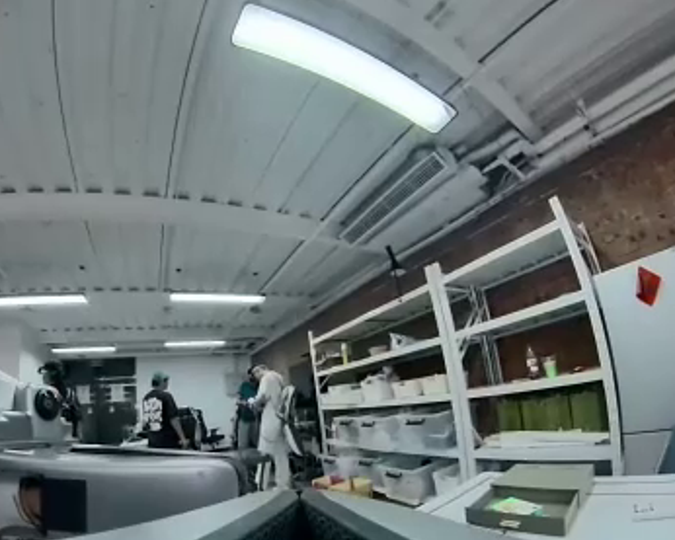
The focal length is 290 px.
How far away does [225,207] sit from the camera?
2.585 m

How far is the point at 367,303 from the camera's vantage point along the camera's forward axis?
12.892ft

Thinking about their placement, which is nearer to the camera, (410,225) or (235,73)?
(235,73)

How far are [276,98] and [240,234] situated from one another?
1602 millimetres

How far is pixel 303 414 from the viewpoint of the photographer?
453.0 centimetres

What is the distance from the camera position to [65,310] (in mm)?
3481

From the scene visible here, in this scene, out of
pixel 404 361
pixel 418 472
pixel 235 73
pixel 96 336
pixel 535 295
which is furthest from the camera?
pixel 96 336

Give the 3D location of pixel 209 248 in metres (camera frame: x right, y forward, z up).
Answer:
(-1.420, 3.177, 0.282)

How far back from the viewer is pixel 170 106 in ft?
5.357

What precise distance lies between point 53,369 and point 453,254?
13.120 feet

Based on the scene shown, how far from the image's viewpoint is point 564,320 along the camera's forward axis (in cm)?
196.7

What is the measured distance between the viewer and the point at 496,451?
1.624 metres

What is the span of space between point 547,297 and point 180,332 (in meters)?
5.841

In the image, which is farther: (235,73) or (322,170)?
(322,170)

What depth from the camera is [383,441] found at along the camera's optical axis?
2304 millimetres

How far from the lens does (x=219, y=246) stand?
10.504 ft

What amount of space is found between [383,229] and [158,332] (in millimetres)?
4787

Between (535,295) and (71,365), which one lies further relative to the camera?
(71,365)

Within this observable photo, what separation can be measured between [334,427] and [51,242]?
358.9cm

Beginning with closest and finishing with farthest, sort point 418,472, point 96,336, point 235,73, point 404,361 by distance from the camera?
1. point 235,73
2. point 418,472
3. point 404,361
4. point 96,336

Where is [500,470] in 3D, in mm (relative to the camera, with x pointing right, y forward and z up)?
(1435, 1972, -1586)

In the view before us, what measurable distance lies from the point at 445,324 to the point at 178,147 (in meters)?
2.315

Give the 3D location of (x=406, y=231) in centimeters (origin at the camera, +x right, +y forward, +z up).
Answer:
(68.3, 298.4, 39.4)
